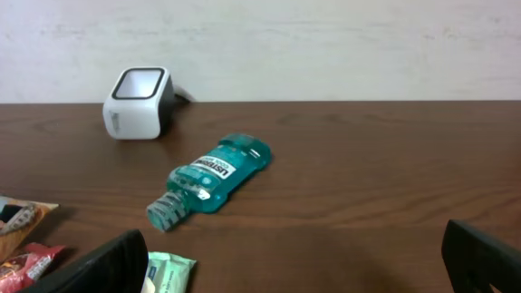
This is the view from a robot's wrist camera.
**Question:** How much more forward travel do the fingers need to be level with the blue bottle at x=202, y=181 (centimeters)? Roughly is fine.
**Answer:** 21

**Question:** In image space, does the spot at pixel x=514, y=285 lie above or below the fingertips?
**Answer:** below

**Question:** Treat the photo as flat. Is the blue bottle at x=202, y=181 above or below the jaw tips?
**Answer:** above

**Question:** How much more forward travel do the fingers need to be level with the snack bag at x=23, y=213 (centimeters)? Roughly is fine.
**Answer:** 16

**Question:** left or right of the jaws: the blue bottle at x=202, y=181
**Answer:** left

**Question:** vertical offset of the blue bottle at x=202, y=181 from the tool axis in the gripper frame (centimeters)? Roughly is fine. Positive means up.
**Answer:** -11

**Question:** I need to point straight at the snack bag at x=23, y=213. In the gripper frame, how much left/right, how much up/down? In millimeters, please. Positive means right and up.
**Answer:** -260, -109

